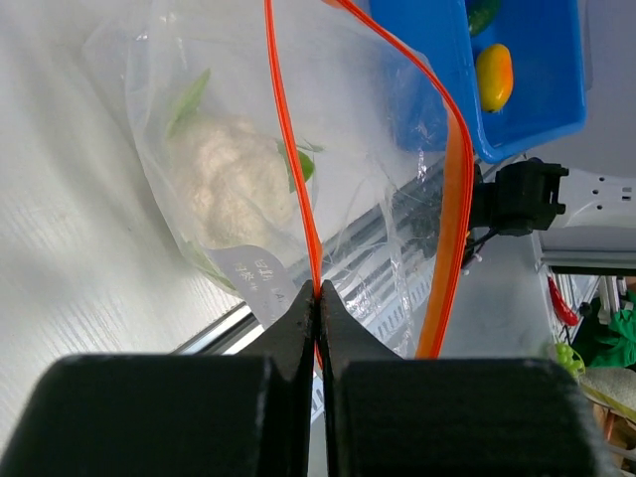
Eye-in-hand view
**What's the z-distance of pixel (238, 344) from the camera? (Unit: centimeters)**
Roughly 35.1cm from the viewpoint.

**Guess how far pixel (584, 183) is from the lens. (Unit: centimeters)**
Close to 45.5cm.

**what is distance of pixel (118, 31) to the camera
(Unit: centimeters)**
Close to 28.3cm.

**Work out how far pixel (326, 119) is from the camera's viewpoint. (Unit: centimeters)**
Somewhere near 43.7cm.

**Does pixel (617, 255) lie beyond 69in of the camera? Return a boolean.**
False

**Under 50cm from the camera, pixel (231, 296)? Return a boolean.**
True

